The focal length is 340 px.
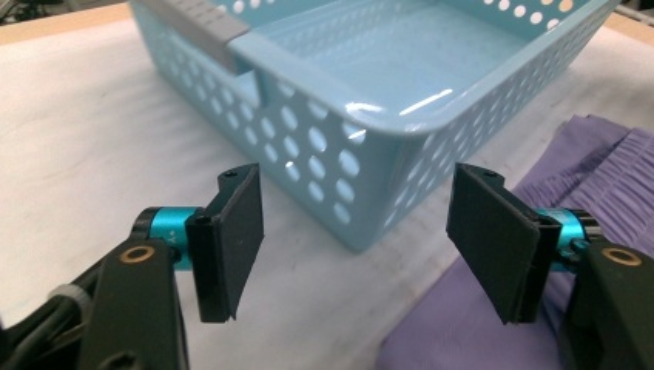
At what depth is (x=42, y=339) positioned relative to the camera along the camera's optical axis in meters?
0.056

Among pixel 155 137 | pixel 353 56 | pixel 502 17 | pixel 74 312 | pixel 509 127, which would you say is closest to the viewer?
pixel 74 312

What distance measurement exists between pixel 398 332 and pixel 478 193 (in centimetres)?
6.6

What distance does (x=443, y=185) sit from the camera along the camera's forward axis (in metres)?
0.184

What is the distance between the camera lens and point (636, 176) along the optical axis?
0.159m

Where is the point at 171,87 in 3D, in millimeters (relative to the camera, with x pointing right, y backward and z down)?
(-102, -218, -64)

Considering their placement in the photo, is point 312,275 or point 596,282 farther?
point 312,275

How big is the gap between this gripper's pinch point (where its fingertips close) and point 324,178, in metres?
0.030

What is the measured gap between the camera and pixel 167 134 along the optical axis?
0.628ft

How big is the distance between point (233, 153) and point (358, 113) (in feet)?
0.344

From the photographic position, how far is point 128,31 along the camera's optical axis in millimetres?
260

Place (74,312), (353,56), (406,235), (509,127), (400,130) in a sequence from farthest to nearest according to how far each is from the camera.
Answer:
(353,56), (509,127), (406,235), (400,130), (74,312)

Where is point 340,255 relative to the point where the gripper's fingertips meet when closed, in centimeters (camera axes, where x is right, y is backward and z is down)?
(-0.4, -4.1, 3.0)

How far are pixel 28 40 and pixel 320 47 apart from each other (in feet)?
0.693

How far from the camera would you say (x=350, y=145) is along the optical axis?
0.379 ft

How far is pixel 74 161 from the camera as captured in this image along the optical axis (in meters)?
0.173

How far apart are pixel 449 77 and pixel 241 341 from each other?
22.9 cm

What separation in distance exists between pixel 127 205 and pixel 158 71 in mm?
113

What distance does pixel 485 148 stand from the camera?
0.681ft

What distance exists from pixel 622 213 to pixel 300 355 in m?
0.148

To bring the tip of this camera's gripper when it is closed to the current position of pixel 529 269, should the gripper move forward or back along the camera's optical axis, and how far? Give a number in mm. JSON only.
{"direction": "back", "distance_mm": 38}

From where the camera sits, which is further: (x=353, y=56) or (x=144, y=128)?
(x=353, y=56)

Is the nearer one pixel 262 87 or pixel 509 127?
pixel 262 87

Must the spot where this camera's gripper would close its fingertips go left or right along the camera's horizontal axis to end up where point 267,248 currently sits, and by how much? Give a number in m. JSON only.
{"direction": "left", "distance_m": 0.037}

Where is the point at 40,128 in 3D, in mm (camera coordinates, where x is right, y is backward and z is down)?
(-161, -186, -32)

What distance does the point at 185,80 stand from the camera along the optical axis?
0.197 metres

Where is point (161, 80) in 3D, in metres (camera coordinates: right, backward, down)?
(-0.111, -0.222, -0.070)
